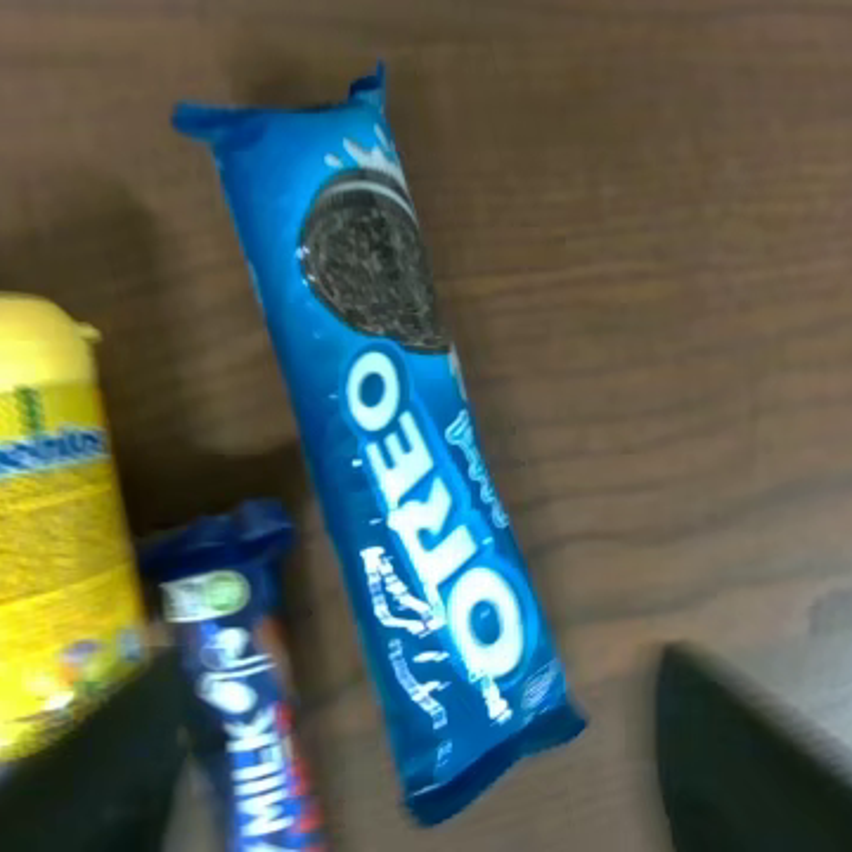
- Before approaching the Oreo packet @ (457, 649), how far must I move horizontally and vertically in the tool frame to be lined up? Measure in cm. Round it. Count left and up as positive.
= -1, -5
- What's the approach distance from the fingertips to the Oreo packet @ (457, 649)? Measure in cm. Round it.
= 7
